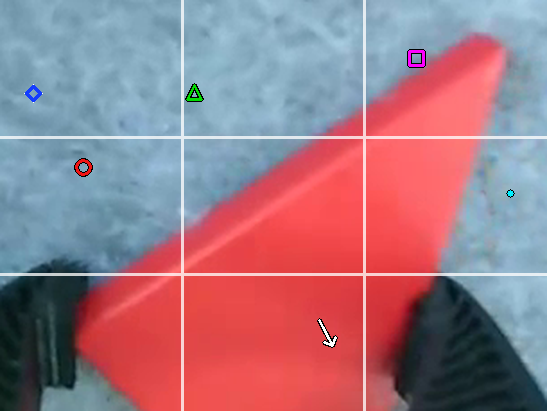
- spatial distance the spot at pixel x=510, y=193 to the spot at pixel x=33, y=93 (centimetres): 6.6
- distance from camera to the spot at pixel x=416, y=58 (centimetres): 10.4
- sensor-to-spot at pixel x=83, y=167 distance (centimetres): 10.6
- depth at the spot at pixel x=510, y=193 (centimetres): 11.5
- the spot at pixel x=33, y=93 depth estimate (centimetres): 10.0
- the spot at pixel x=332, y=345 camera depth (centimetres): 11.5
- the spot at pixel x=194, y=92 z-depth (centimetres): 10.3
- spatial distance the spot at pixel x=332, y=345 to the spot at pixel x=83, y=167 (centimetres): 4.2
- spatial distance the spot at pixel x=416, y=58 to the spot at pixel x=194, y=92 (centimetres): 2.8
